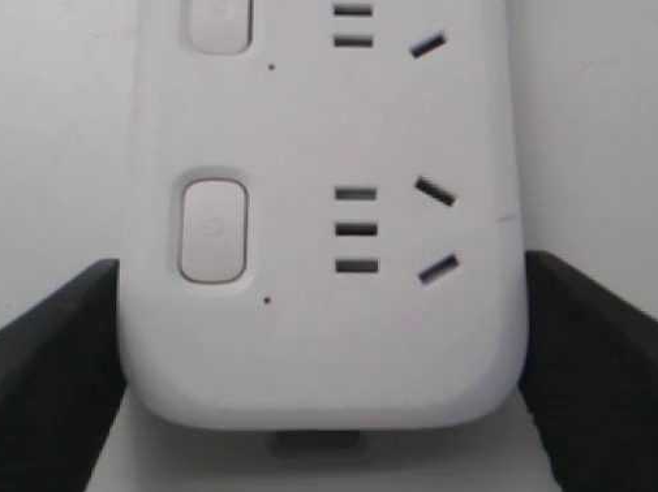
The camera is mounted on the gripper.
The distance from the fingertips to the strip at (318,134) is 37 millimetres.
